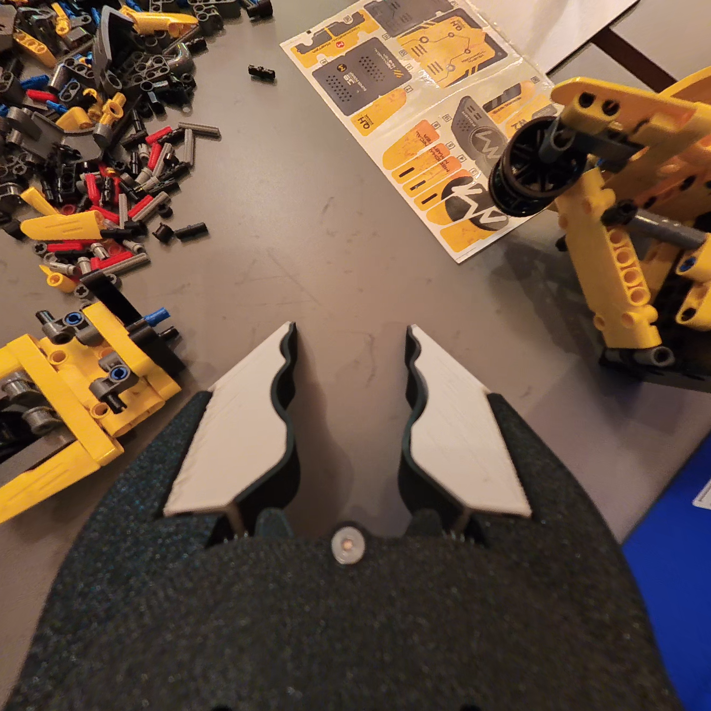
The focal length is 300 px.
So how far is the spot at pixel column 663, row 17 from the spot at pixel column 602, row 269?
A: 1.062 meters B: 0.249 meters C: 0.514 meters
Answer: B: 0.249 meters
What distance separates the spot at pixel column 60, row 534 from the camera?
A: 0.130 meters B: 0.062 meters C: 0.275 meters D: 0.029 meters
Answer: A: 0.130 meters
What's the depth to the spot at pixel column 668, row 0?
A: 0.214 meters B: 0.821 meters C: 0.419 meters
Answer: A: 0.214 meters
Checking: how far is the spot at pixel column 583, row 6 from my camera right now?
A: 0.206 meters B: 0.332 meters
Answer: A: 0.206 meters
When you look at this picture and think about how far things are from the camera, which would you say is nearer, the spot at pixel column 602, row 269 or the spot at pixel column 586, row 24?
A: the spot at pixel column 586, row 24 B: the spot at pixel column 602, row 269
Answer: B: the spot at pixel column 602, row 269
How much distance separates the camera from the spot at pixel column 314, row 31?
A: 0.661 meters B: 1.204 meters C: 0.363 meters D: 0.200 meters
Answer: D: 0.200 meters
